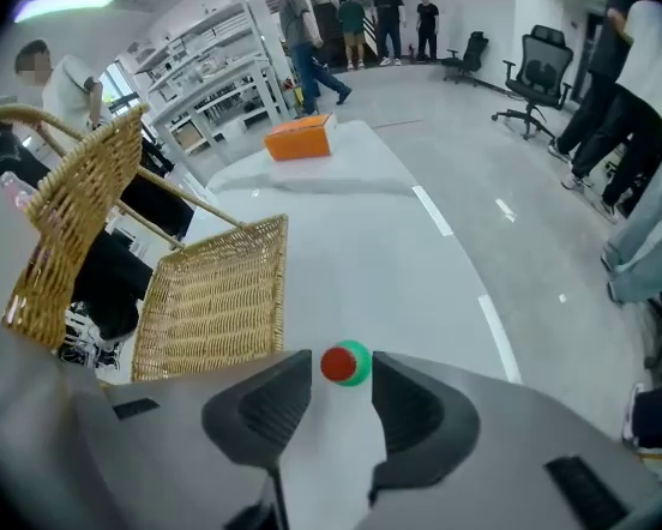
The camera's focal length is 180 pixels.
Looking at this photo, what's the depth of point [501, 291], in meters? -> 0.517
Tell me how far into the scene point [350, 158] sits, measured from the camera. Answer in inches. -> 13.6
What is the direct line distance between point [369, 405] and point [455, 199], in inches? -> 38.3
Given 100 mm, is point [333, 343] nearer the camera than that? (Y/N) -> N
